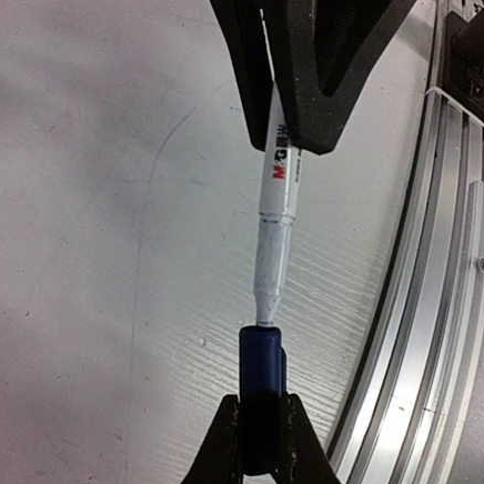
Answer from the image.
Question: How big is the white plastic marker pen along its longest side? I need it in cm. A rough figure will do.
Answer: approx. 5 centimeters

